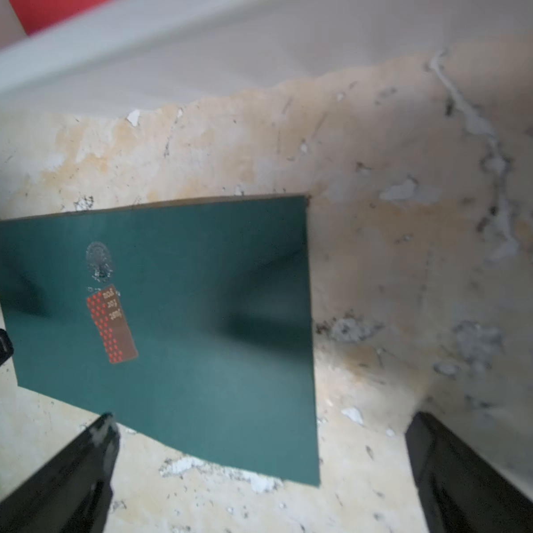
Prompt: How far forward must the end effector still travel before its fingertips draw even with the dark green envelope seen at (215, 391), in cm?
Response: 3.3

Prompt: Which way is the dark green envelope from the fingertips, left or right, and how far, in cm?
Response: 1.8 to the left

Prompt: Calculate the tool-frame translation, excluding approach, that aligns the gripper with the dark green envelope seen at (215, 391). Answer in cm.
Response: 1.8 to the left / 2.2 down

